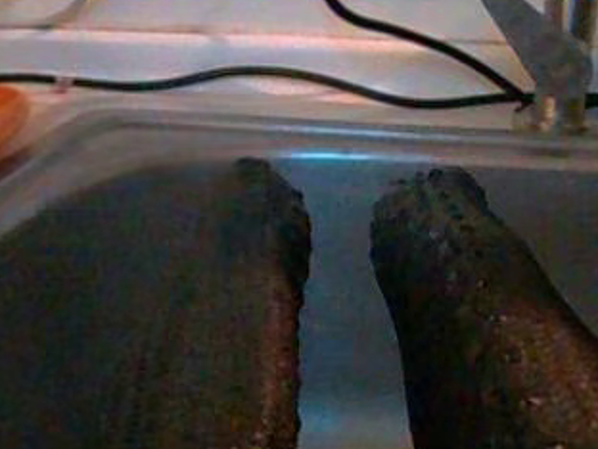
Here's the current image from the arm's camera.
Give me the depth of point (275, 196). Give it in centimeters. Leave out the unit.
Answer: 9.0
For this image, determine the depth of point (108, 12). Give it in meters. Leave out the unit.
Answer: 0.486
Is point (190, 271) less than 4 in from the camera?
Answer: yes
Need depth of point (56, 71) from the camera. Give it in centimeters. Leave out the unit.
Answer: 48.9
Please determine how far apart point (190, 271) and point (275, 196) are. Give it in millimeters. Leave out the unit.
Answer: 18
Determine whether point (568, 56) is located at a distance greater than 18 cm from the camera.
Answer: yes
